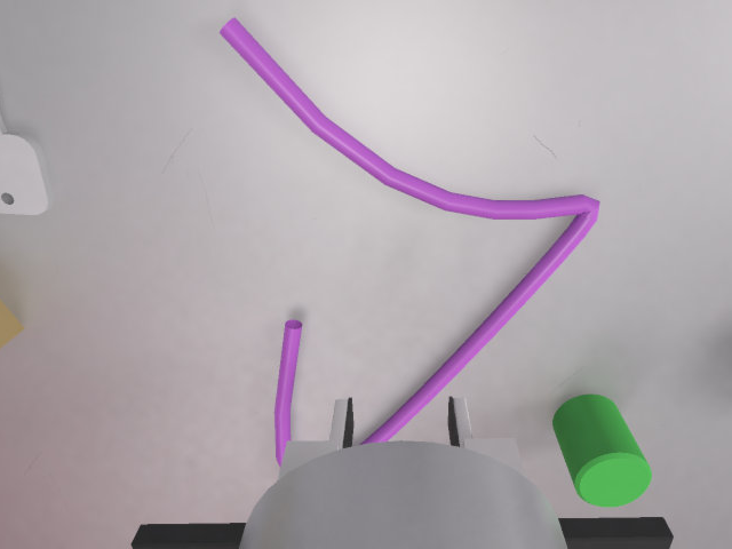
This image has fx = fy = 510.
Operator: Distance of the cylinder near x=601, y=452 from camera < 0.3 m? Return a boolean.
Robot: True
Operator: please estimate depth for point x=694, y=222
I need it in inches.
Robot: 6.5
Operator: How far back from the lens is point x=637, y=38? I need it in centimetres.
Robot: 14.2
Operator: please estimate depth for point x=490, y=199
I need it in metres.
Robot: 0.163
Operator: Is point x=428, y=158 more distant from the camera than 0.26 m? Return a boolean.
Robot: False
